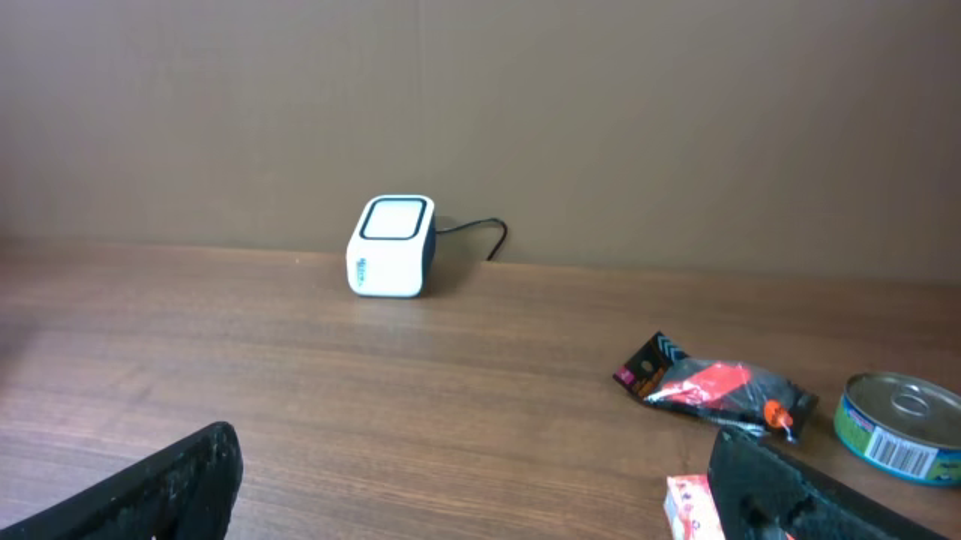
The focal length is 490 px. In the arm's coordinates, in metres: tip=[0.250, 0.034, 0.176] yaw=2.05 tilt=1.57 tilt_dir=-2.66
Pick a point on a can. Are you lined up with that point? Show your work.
Can: pixel (898, 413)
Going straight down, the gripper lands: below the picture
Error right in the picture ≈ 0.277 m
Error up in the picture ≈ 0.185 m
Picture right, in the arm's axes = (cos(yaw), sin(yaw)) = (cos(2.05), sin(2.05)) = (-0.461, 0.887)
Picture up, in the arm's axes = (-sin(yaw), cos(yaw)) = (-0.887, -0.461)
Move = error right × picture right + error up × picture up = 0.277 × (-0.461, 0.887) + 0.185 × (-0.887, -0.461) = (-0.292, 0.160) m
New position = tip + move = (0.250, 0.034) + (-0.292, 0.160) = (-0.042, 0.194) m
Distance to move = √((-0.292)² + 0.160²) = 0.333 m
Lined up (within 0.02 m)? 0.333 ≥ 0.02, so no
